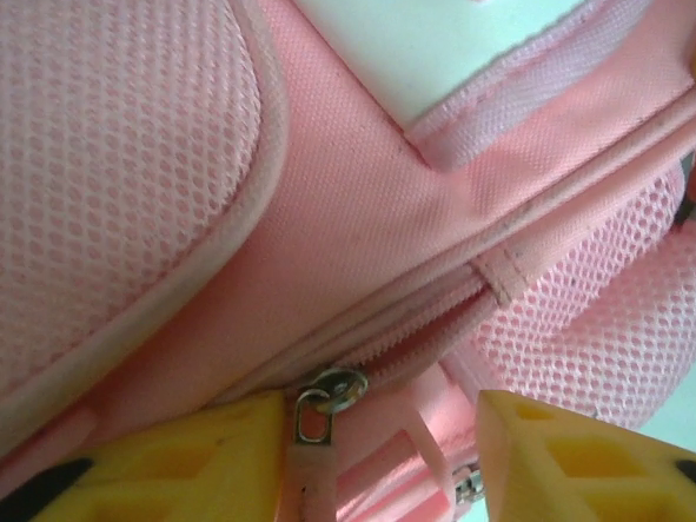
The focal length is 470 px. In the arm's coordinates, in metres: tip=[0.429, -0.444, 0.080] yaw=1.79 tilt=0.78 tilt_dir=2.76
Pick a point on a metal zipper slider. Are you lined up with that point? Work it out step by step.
Metal zipper slider: at (330, 387)
Going straight down, the gripper lands at: (381, 411)
Error right in the image ≈ -0.013 m
Error up in the image ≈ 0.006 m
Image right, in the arm's axes = (cos(yaw), sin(yaw)) = (cos(1.79), sin(1.79)) = (-0.217, 0.976)
Image up, in the arm's axes = (-sin(yaw), cos(yaw)) = (-0.976, -0.217)
Move = error right * image right + error up * image up = -0.013 * (-0.217, 0.976) + 0.006 * (-0.976, -0.217) = (-0.003, -0.014) m
Goal = tip + move = (0.429, -0.444) + (-0.003, -0.014) = (0.426, -0.458) m
Distance to move = sqrt((-0.003)^2 + (-0.014)^2) = 0.014 m
Lined up (within 0.02 m)? 0.014 < 0.02, so yes
